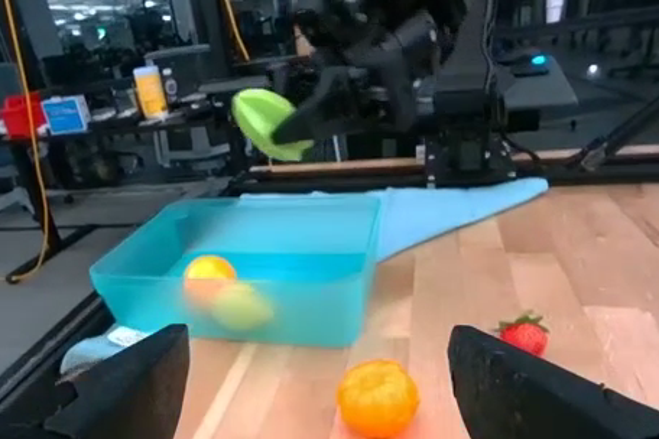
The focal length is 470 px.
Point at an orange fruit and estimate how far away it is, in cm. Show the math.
Position in the image: (379, 392)
Edges: (343, 417), (414, 381)
Apparent size = √((414 − 343)² + (417 − 381)²) = 80 px
Actual size ≈ 5.0 cm
Distance = focal length × actual size / apparent size = 470 × 5.0 / 80 = 29.4 cm
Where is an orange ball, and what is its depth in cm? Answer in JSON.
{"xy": [203, 286], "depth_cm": 39.0}
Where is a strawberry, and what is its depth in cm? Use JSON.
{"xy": [523, 332], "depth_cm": 33.2}
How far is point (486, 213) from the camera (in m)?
0.573
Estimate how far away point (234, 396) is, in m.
0.352
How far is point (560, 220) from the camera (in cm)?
54.2
